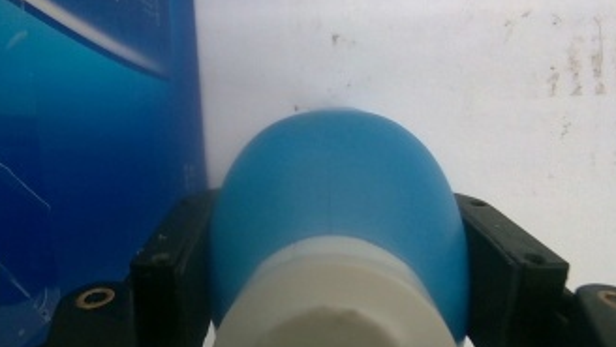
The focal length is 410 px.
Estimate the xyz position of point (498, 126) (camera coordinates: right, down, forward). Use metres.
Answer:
(0.095, -0.023, 0.209)

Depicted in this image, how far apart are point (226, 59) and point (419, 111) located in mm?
101

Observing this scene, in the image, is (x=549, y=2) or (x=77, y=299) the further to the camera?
(x=549, y=2)

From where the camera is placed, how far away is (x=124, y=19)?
0.142 m

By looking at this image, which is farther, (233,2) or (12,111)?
(233,2)

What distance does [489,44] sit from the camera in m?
0.204

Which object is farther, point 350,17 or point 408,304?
point 350,17

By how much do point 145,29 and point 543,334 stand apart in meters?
0.158

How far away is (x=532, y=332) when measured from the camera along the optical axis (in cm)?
7.5

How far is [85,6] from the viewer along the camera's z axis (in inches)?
4.81

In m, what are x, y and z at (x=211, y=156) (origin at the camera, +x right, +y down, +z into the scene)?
(-0.051, -0.009, 0.211)

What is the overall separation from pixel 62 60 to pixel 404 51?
152mm

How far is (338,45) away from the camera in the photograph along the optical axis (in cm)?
20.6

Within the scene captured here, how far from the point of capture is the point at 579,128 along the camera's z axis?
20.8 cm

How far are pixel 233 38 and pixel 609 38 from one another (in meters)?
0.180

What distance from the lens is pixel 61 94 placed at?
0.369 feet

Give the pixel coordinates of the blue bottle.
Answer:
[337, 212]

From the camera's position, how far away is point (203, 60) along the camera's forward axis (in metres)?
0.206
